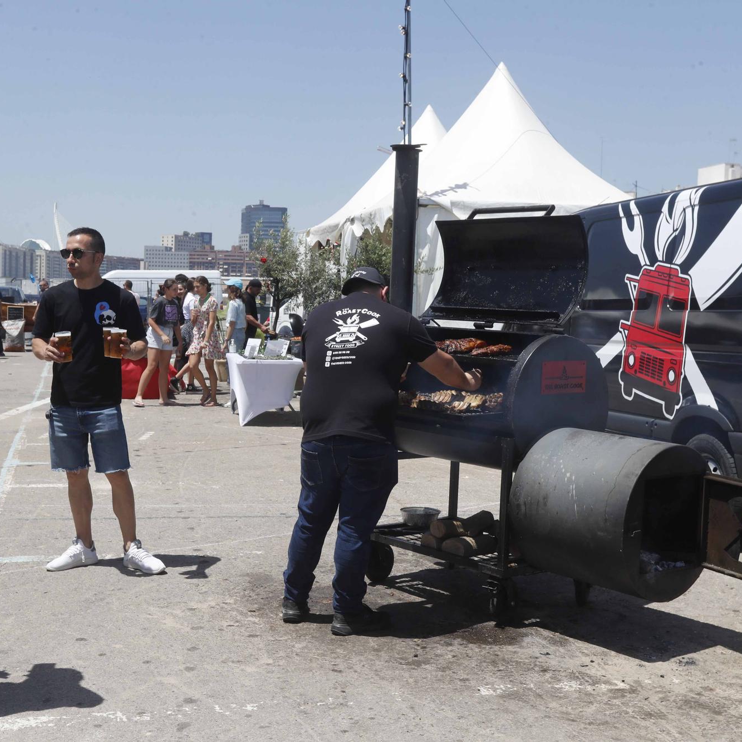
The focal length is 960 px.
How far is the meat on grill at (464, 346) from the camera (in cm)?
614.8
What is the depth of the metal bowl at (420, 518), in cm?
613.7
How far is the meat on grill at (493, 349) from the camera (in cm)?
598.8
